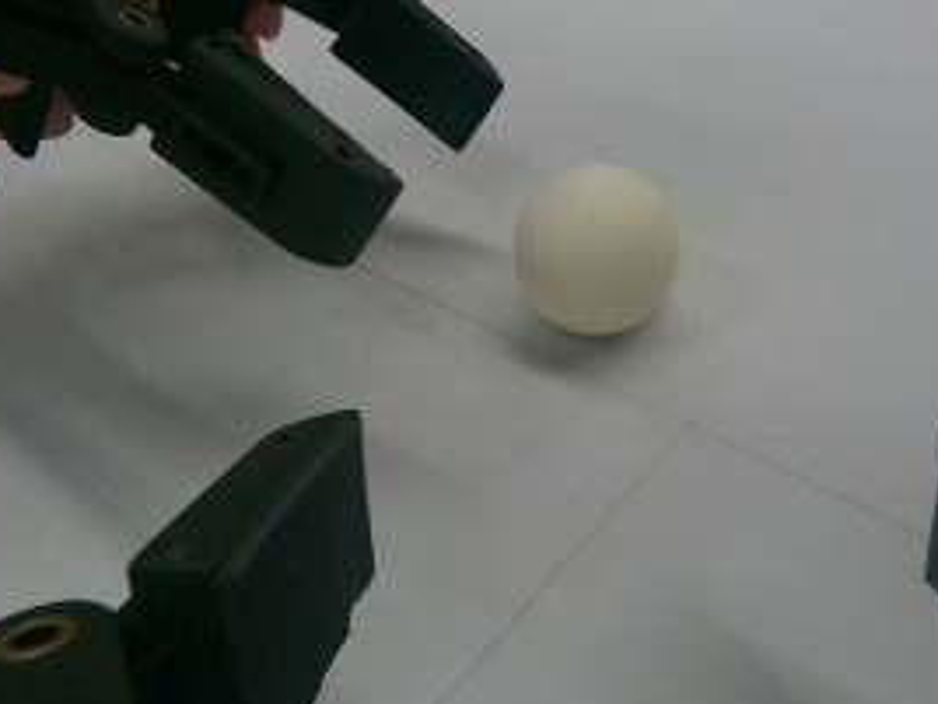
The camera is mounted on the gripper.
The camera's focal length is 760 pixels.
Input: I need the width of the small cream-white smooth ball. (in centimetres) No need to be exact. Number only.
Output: 4
